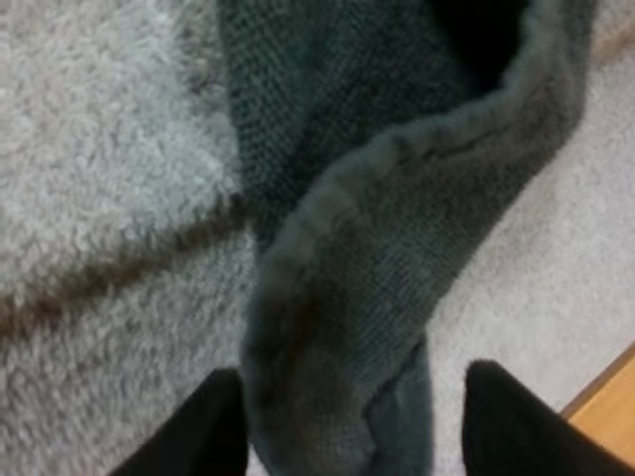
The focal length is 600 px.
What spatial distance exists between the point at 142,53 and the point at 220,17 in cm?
1.8

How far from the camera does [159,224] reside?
0.128 m

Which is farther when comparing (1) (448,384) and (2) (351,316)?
(1) (448,384)

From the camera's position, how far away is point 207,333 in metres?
0.140

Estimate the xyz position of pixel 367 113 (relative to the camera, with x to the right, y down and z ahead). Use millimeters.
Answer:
(8, -27, 119)

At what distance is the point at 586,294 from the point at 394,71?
0.145m

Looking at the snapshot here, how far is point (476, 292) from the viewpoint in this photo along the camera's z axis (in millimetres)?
190

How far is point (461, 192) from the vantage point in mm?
137

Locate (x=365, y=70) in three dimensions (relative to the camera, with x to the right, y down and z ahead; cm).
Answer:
(0.7, -3.4, 11.6)

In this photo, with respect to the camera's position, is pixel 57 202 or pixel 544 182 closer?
pixel 57 202

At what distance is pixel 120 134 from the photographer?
0.120 metres

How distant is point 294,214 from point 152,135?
35 millimetres

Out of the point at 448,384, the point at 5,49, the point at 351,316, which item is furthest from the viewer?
the point at 448,384

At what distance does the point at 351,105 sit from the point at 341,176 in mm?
14

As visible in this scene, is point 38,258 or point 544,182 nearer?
point 38,258

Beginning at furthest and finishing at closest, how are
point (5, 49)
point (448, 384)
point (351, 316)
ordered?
point (448, 384) > point (351, 316) > point (5, 49)

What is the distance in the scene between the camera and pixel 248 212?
0.401 ft

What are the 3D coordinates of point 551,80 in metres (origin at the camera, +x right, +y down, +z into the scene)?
(0.051, -0.039, 0.140)

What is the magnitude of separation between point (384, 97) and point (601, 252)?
5.57 inches

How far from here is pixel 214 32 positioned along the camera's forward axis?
125 millimetres

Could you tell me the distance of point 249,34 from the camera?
10.7 centimetres

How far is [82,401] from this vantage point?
0.127m

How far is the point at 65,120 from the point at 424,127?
0.227ft
